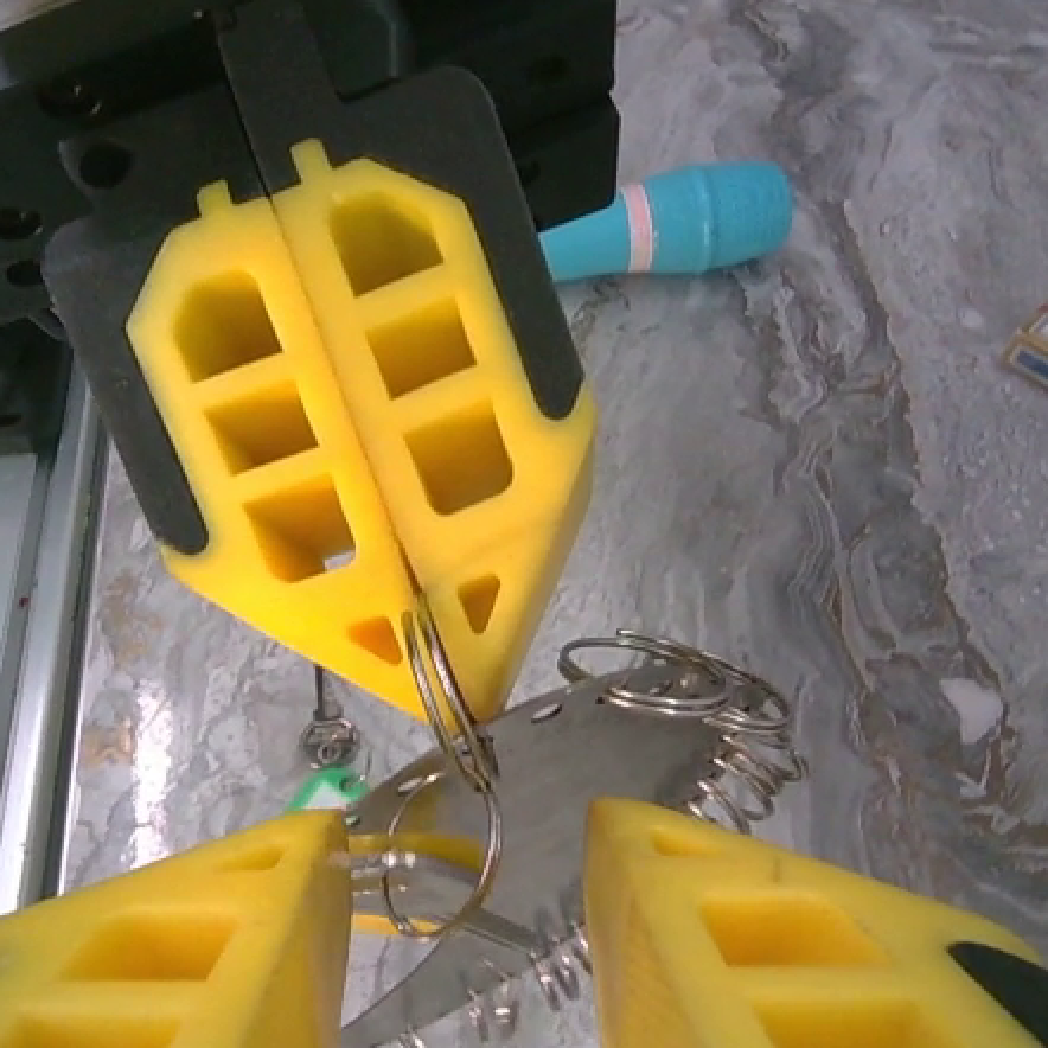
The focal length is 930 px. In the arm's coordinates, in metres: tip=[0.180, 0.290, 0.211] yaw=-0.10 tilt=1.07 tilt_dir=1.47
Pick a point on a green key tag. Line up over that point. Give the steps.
Green key tag: at (330, 788)
Where the gripper would land: (473, 1042)
Error right in the picture ~ -0.042 m
Error up in the picture ~ 0.071 m
Picture right, in the arm's axes = (cos(yaw), sin(yaw)) = (cos(-0.10), sin(-0.10)) = (0.995, -0.100)
Picture up, in the arm's axes = (-sin(yaw), cos(yaw)) = (0.100, 0.995)
Move = error right * picture right + error up * picture up = -0.042 * (0.995, -0.100) + 0.071 * (0.100, 0.995) = (-0.035, 0.075) m
Goal = tip + move = (0.180, 0.290) + (-0.035, 0.075) = (0.145, 0.365) m
Length of the move = sqrt((-0.035)**2 + 0.075**2) = 0.083 m
Lined up already (within 0.02 m)? 0.083 >= 0.02, so no
